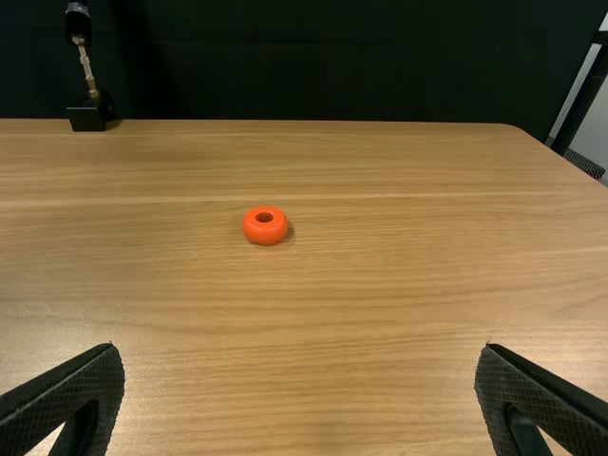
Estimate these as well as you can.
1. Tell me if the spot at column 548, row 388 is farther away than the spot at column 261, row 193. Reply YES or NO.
NO
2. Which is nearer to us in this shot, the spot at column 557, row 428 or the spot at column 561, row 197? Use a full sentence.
Of the spot at column 557, row 428 and the spot at column 561, row 197, the lower depth value goes to the spot at column 557, row 428.
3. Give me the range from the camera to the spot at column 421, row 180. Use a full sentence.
From the look of it, the spot at column 421, row 180 is 46.7 centimeters from the camera.
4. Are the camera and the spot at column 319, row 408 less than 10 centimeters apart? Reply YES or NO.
NO
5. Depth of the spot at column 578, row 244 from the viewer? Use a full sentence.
Along the camera's viewing axis, the spot at column 578, row 244 is 38.0 centimeters out.
